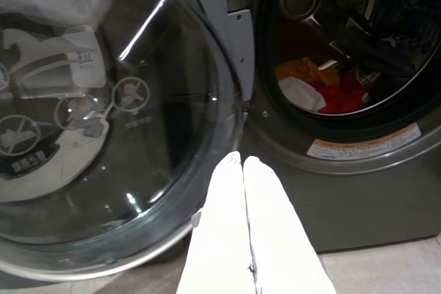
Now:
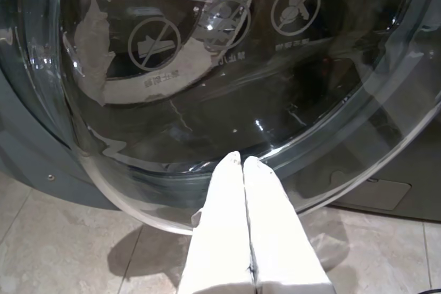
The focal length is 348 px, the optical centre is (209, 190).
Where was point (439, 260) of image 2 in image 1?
[339, 284]
